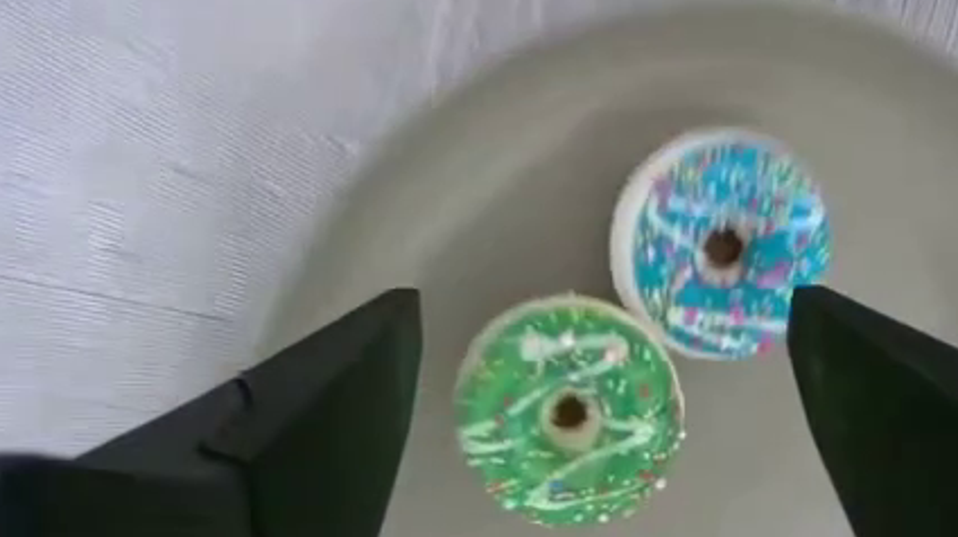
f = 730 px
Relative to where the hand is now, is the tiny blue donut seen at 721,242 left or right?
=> right
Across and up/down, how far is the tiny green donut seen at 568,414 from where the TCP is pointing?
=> left: 5 mm and down: 44 mm
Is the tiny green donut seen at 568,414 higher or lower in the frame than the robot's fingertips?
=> lower
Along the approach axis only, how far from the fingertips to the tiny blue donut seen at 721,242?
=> 51 mm
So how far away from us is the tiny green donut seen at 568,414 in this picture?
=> 159 mm
